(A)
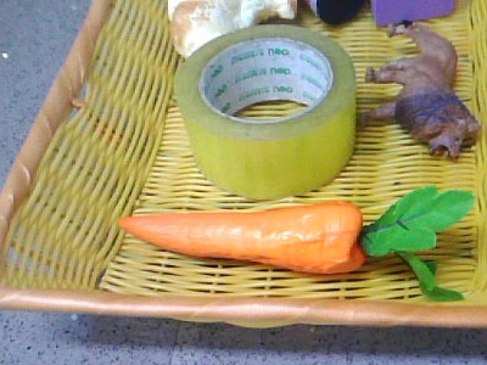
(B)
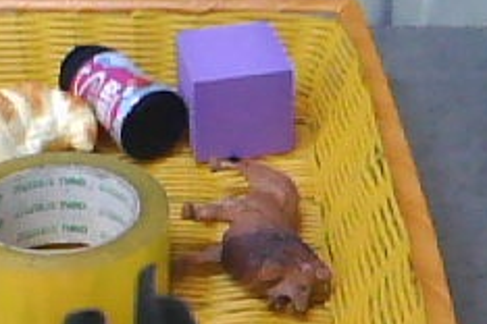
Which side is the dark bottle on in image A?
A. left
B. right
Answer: B.
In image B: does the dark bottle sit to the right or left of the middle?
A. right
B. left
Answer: B.
